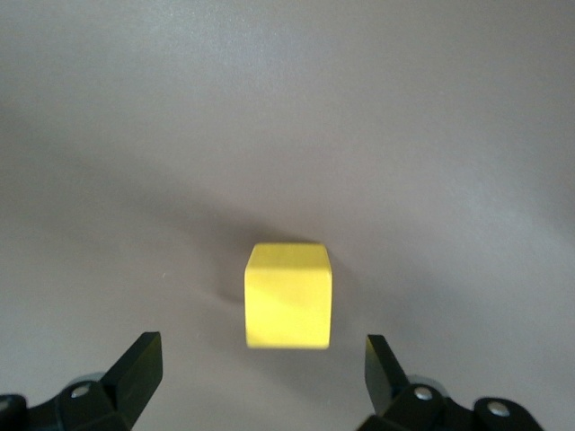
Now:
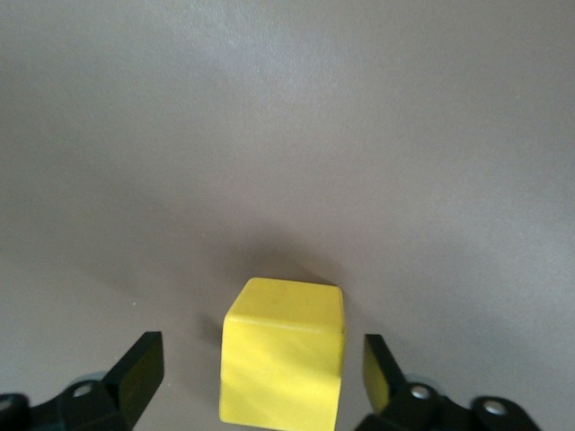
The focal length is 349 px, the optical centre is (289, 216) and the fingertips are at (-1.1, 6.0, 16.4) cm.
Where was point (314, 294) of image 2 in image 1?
[305, 251]
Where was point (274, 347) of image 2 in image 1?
[282, 288]
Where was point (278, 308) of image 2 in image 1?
[282, 262]
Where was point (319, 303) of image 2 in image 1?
[310, 256]
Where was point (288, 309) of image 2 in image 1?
[289, 262]
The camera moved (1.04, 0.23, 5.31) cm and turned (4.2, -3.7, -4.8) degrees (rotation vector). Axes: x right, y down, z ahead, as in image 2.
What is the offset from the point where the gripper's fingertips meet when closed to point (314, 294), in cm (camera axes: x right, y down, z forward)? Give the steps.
In image 1: (305, 251)
Lens distortion: small
Without the rotation = (305, 251) rotated by (-4.2, 3.7, 4.8) degrees = (324, 279)
Shift in y = 279 - 294 = -15 px
Pixels from centre = 279 - 216 = 63 px
Depth = (focal length * move down - pixels from centre * move ahead) / shift = (349 * 0.23 - 63 * 5.31) / (-15) = (80.27 - 334.53) / (-15) = -254.26 / (-15) = 17.0 cm
Right of the camera = (x - centre x) * depth / focal length = (314 - 289) * 17.0 / 349 = 1.2 cm
Down from the camera = (y - centre y) * depth / focal length = (294 - 216) * 17.0 / 349 = 3.8 cm
Offset = (right, down, depth) - fingertips = (1.2, 3.8, 17.0) - (-1.1, 6.0, 16.4) = (2.3, -2.2, 0.6) cm
Between the fingers? no
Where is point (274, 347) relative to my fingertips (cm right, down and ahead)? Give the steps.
In image 1: (282, 288)
Lens distortion: small
Without the rotation = (282, 288) rotated by (-4.2, 3.7, 4.8) degrees = (297, 315)
Shift in y = 315 - 347 = -32 px
Pixels from centre = 315 - 216 = 99 px
Depth = (focal length * move down - pixels from centre * move ahead) / shift = (349 * 0.23 - 99 * 5.31) / (-32) = (80.27 - 525.69) / (-32) = -445.42 / (-32) = 13.9 cm
Right of the camera = (x - centre x) * depth / focal length = (274 - 289) * 13.9 / 349 = -0.6 cm
Down from the camera = (y - centre y) * depth / focal length = (347 - 216) * 13.9 / 349 = 5.2 cm
Offset = (right, down, depth) - fingertips = (-0.6, 5.2, 13.9) - (-1.1, 6.0, 16.4) = (0.5, -0.8, -2.5) cm
Between the fingers? maybe
